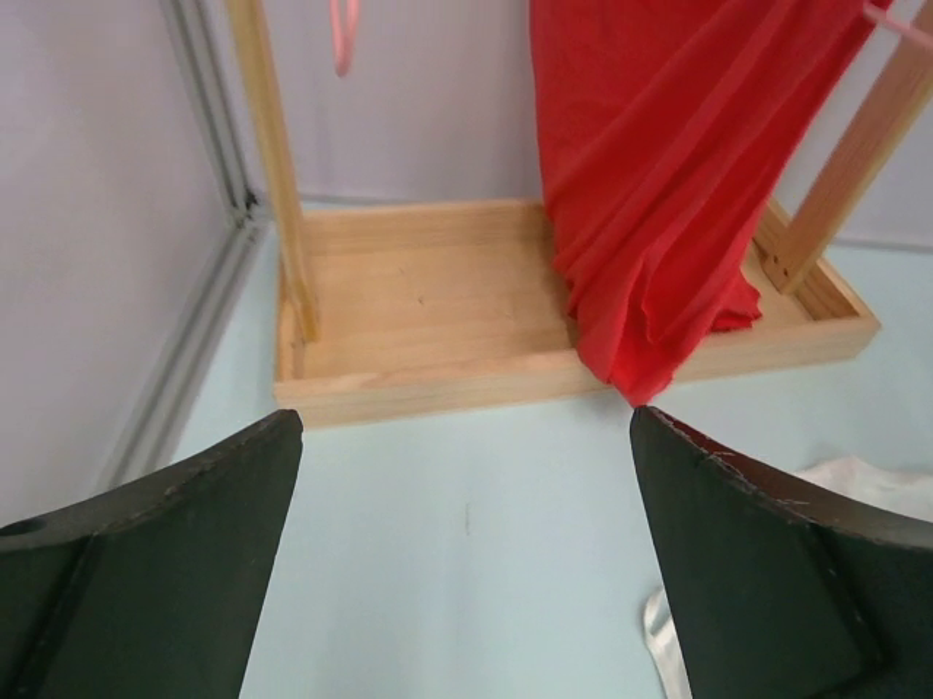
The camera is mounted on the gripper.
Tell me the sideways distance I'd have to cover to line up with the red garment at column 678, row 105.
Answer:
Right by 0.137 meters
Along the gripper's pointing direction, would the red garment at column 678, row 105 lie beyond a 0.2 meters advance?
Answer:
Yes
